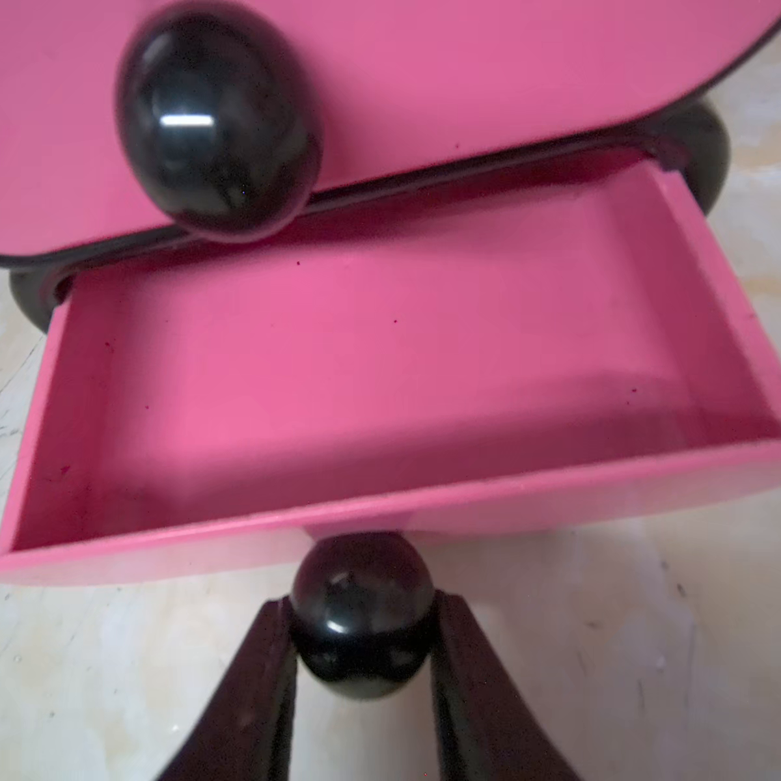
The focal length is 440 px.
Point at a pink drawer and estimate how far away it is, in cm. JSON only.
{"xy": [491, 353], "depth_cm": 12.9}
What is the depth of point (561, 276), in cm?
13.2
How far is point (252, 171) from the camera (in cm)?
6.9
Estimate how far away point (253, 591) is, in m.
0.135
